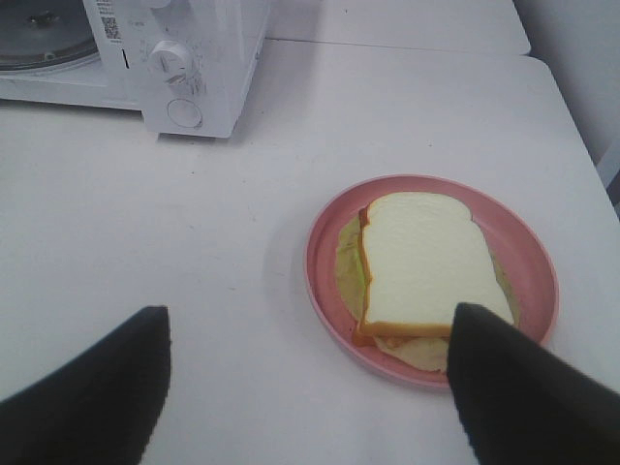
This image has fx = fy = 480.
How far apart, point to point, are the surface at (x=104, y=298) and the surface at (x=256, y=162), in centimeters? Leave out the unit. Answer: 20.8
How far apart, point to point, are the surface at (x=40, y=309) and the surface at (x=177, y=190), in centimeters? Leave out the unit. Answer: 16.4
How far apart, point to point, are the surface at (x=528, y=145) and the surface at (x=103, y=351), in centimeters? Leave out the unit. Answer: 56.0
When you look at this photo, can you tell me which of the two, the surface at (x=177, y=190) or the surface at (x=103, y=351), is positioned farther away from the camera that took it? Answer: surface at (x=177, y=190)
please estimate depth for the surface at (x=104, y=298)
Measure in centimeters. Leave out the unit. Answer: 40.9
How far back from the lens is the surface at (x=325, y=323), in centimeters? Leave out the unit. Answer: 37.4
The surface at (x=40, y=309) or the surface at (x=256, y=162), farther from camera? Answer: surface at (x=256, y=162)
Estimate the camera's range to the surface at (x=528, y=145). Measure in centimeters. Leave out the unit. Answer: 56.0
